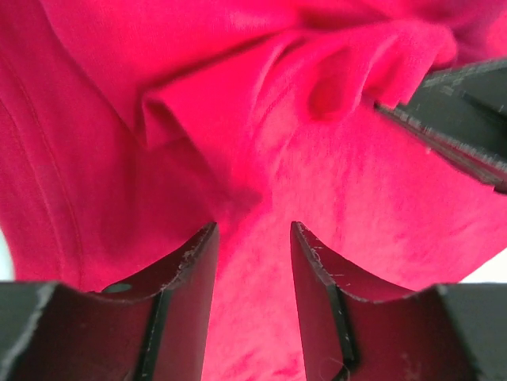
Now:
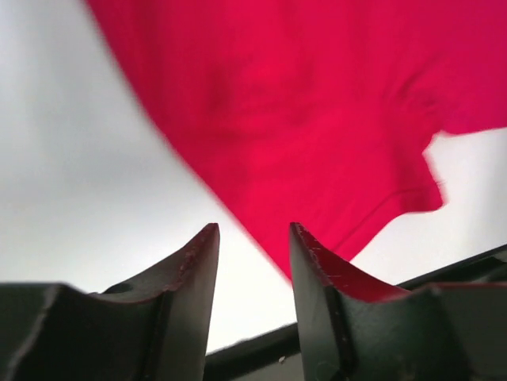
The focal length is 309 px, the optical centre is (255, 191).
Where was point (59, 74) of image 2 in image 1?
out of view
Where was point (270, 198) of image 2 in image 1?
out of view
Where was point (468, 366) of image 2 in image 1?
on the gripper
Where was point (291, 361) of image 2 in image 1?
out of view
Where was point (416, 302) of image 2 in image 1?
on the gripper
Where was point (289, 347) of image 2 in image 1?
out of view
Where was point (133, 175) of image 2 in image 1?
out of view
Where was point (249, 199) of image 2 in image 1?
out of view
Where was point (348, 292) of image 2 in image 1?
on the gripper
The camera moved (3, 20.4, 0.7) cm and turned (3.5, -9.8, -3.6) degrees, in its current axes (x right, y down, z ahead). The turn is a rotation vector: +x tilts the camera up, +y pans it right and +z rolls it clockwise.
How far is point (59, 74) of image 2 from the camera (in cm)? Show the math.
Match in image 1: out of view, so can't triangulate
Depth ≈ 15.7 cm
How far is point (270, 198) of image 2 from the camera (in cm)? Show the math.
Match in image 1: out of view, so can't triangulate
Depth ≈ 21.6 cm
